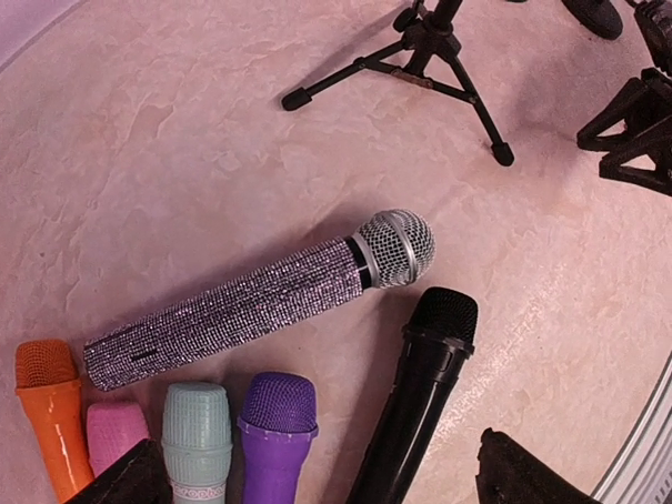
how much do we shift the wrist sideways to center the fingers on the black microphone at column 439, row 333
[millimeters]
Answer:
right: 72 mm
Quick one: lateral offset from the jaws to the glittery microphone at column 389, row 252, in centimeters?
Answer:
right: 4.2 cm
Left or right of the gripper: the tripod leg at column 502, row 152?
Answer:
right
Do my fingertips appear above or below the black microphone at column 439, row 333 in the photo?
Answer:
below
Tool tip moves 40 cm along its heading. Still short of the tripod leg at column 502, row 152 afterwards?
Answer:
no
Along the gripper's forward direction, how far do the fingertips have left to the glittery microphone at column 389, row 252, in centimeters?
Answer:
roughly 14.9 cm
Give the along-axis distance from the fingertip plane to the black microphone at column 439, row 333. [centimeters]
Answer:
roughly 12.2 cm
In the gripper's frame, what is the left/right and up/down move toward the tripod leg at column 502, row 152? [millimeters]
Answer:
right: 155 mm; up: 44 mm
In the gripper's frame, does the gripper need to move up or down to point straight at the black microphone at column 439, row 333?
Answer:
down
